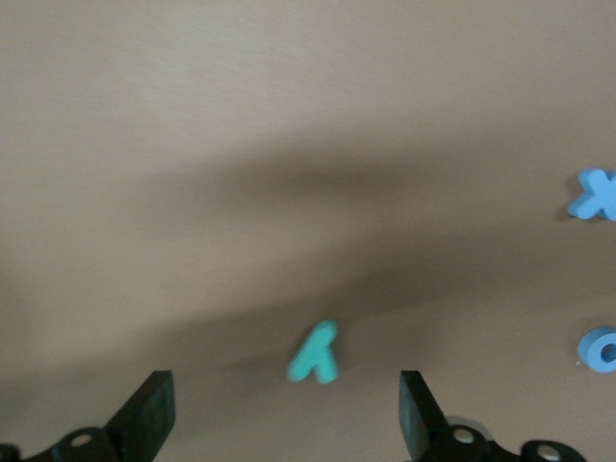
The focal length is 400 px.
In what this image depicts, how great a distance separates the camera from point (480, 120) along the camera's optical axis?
18.0 centimetres

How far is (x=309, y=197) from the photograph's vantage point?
18.5 centimetres

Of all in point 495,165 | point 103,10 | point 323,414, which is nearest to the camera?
point 103,10

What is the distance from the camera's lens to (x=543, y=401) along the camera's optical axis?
223 millimetres

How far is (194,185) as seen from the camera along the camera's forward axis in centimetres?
18.1

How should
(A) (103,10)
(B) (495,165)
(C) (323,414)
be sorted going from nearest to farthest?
(A) (103,10)
(B) (495,165)
(C) (323,414)

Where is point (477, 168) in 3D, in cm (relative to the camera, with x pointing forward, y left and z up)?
(18.6, -8.0, 2.9)

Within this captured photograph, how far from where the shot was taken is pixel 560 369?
0.218 meters

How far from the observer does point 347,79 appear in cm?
17.2

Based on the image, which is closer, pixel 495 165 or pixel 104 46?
pixel 104 46

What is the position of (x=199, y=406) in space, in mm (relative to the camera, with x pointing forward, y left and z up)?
(212, 58, -94)

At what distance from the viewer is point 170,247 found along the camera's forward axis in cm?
18.8

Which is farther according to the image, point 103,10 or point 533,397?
point 533,397

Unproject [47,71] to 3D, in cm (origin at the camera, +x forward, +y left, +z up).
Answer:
(16.6, 11.0, 6.7)

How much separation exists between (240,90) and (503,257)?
0.151 meters

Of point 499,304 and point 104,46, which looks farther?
point 499,304

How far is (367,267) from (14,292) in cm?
17.2

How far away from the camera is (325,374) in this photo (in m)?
0.204

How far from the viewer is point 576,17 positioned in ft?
0.557

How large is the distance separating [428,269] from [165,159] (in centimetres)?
13.6

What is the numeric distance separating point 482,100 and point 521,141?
2.8 centimetres

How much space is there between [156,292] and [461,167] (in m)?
0.159

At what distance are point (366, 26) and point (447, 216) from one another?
0.309ft
